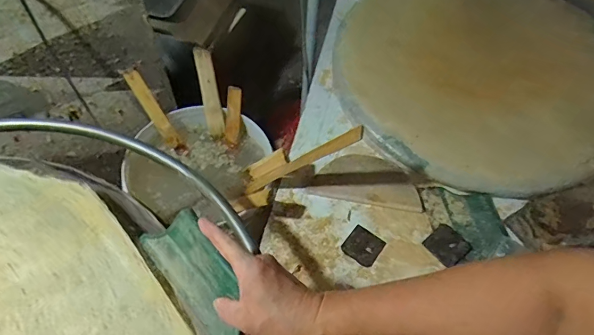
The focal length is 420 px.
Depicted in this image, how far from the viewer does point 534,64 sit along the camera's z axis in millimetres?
909

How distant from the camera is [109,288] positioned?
496 millimetres

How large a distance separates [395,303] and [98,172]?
860 millimetres

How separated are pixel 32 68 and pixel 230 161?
0.420 meters

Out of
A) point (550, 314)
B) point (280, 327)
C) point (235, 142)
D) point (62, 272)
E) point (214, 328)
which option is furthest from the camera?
point (235, 142)

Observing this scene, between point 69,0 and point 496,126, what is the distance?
2.763ft

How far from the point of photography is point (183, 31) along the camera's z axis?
121.5 centimetres

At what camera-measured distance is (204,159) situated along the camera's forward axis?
2.889 feet

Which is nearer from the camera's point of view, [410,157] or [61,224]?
[61,224]

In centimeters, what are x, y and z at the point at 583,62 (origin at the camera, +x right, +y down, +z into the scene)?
(62.7, -23.0, 92.3)

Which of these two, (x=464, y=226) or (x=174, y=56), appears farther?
(x=174, y=56)

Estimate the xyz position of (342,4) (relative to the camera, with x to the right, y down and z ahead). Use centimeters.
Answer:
(11.9, -42.8, 110.7)

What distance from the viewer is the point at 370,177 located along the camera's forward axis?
0.829m

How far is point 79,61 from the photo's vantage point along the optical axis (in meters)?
0.861

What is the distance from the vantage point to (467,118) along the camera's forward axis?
84.3 cm

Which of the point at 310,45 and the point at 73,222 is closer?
the point at 73,222

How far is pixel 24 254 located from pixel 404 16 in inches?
39.29

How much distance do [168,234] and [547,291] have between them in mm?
369

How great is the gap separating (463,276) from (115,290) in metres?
0.384

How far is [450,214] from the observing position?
2.553 feet

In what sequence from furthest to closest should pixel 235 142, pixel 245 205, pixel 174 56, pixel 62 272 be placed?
pixel 174 56, pixel 235 142, pixel 245 205, pixel 62 272

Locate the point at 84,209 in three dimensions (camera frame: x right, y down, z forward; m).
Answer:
(-0.275, 0.055, 0.548)

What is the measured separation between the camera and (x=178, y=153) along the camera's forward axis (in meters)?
0.894
